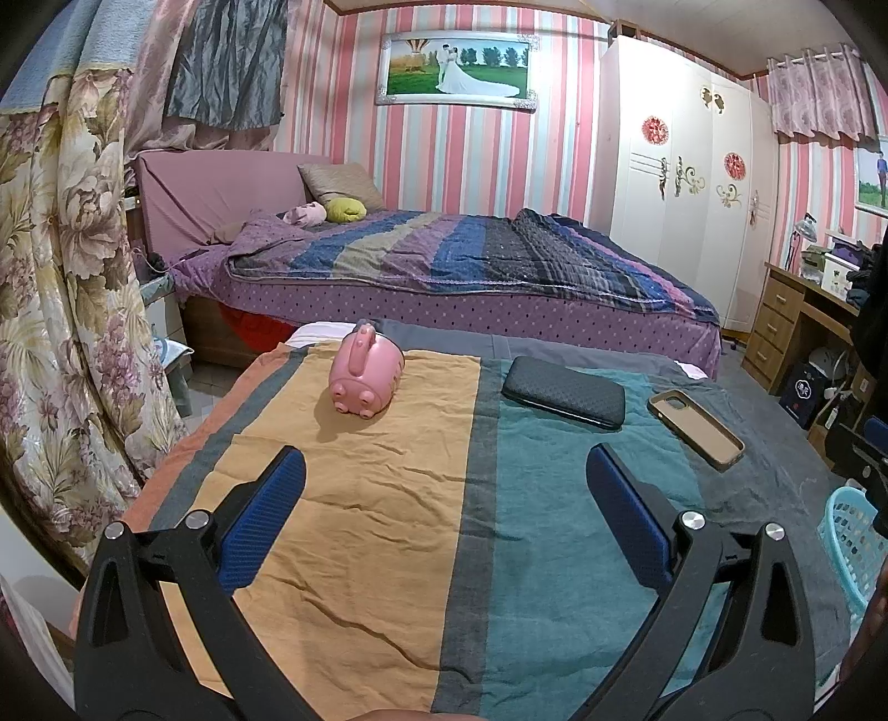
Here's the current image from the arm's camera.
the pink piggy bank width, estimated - 0.072 m
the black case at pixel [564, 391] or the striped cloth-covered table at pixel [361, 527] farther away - the black case
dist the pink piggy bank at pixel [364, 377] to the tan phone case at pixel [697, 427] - 0.408 m
